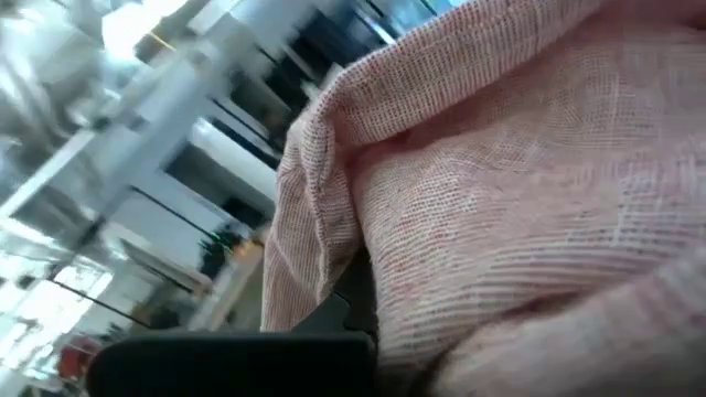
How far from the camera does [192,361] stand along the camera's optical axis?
0.035 m

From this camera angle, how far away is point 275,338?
35 millimetres

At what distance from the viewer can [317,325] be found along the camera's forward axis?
2.38 inches

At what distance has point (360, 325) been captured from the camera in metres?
0.060

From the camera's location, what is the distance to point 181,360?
0.035m

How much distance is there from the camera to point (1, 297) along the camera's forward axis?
2943 millimetres

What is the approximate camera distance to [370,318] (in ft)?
0.208

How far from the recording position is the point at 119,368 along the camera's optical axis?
0.035 metres

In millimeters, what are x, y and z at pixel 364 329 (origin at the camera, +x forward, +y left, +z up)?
(59, -1, -21)

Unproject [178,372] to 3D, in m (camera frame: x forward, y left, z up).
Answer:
(0.035, 0.018, -0.017)

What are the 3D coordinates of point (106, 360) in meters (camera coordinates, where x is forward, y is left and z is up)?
(0.035, 0.025, -0.016)

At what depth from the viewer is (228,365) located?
35 mm
